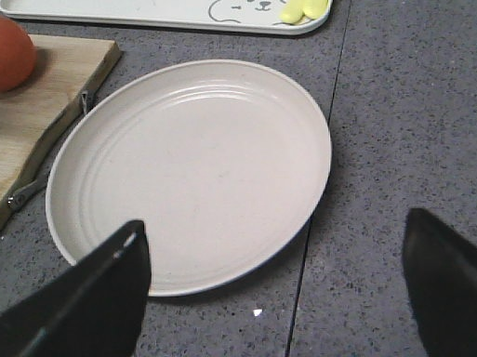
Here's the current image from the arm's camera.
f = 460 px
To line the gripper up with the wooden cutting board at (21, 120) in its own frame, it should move 8.3 inches left and 2.4 inches down.
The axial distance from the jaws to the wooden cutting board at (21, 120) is 10.2 inches.
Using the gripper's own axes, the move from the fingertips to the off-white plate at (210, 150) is 2.1 inches left, 2.8 inches down and 8.8 inches forward.
